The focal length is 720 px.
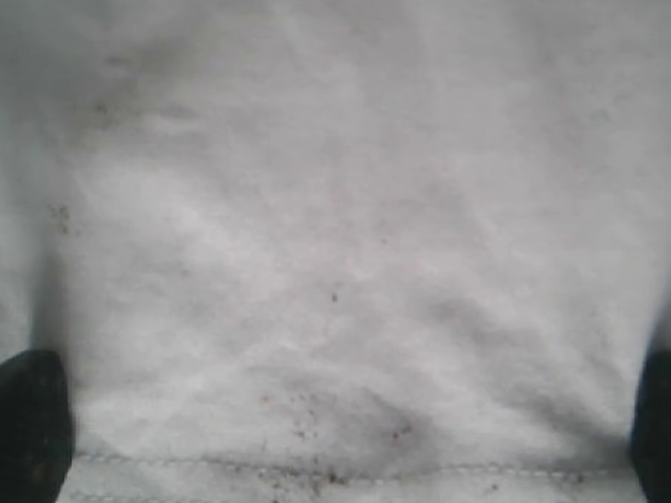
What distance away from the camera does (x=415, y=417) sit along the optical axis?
11.4 cm

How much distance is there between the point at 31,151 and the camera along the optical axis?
0.106 meters

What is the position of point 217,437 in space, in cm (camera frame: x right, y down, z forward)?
(-1.8, 2.9, 11.6)

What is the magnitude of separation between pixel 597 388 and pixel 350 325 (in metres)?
0.039

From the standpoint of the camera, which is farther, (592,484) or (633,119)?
(592,484)

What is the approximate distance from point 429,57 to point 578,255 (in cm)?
3.6

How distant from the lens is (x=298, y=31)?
0.323 ft

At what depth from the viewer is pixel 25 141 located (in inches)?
4.16

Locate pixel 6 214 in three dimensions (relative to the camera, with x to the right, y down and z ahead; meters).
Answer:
(-0.049, -0.006, 0.108)

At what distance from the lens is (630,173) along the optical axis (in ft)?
0.331

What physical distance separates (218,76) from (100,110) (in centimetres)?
1.8

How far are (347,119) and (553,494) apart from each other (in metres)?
0.070

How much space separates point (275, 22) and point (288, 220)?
0.028 m

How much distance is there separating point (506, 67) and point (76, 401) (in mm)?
82

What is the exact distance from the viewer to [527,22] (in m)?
0.095

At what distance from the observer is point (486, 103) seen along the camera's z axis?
0.325 ft

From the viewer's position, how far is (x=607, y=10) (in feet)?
0.307

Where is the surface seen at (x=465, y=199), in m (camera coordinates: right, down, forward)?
(0.019, -0.008, 0.104)

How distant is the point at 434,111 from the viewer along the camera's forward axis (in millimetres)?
100
